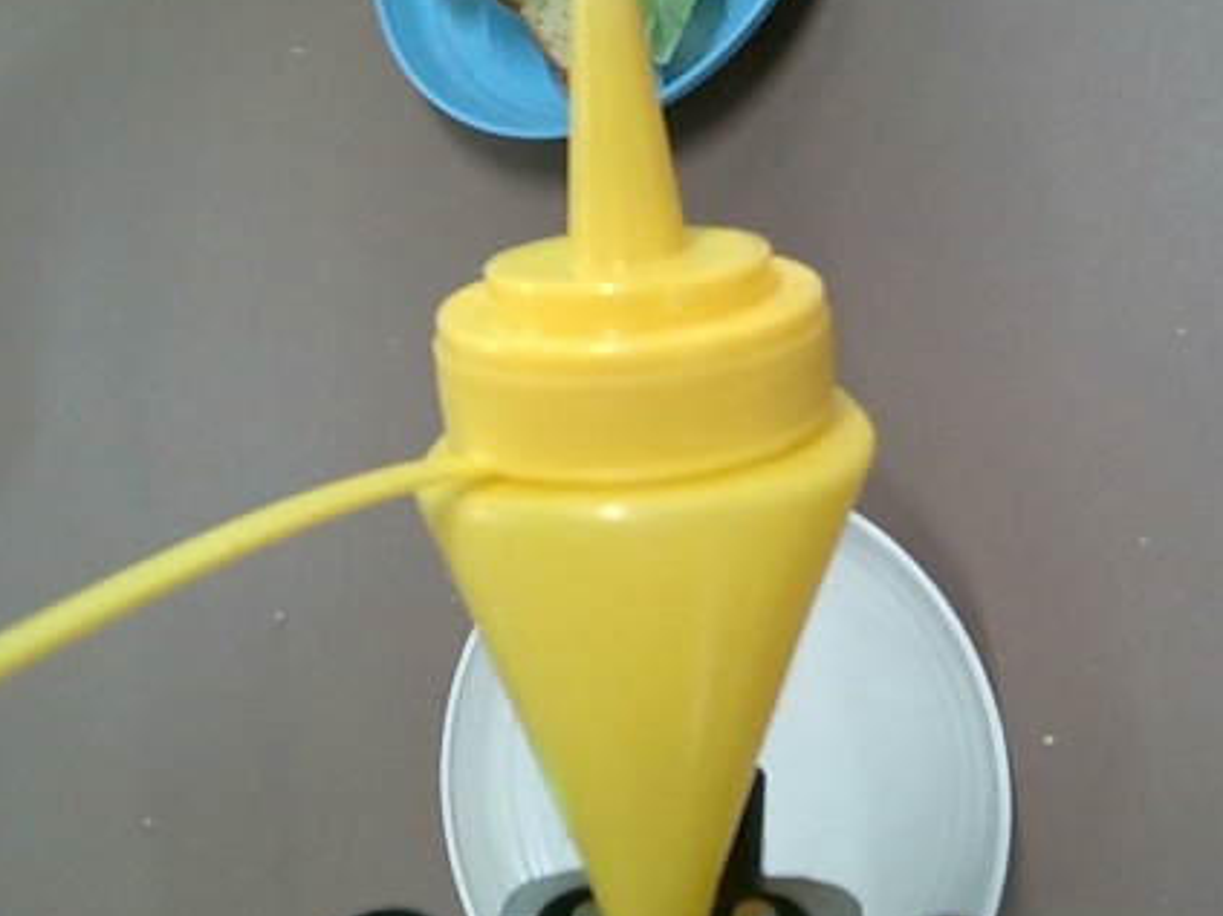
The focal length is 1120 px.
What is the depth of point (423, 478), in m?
0.102
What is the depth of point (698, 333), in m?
0.097
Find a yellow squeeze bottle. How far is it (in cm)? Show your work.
Pixel: (669, 437)
Endpoints: (461, 589), (870, 444)
Span in pixels = sqrt((870 - 461)^2 + (589 - 444)^2) = 434 px
True span ≈ 4.0 cm
Depth = focal length * true span / span in pixels = 1120 * 4.0 / 434 = 10.3 cm
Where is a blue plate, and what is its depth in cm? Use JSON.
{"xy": [464, 47], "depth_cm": 43.5}
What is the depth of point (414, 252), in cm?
44.7
